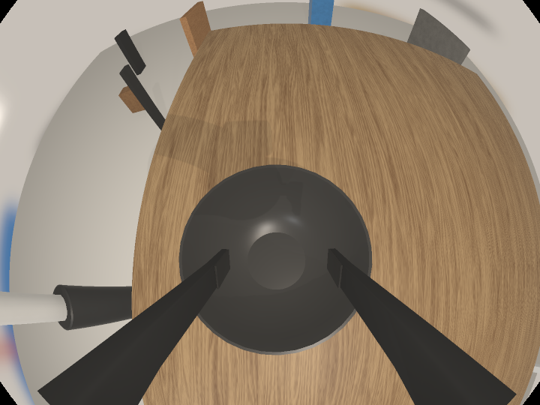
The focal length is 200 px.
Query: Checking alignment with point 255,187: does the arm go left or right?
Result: Hmm, left.
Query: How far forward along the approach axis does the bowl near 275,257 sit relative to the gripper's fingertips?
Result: 100mm ahead.
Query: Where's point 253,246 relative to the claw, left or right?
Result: For point 253,246, it's left.
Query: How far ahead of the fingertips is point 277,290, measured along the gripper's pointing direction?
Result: About 84mm.
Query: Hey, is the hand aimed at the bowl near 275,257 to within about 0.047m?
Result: Yep.
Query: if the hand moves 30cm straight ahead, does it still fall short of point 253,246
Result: Nope.
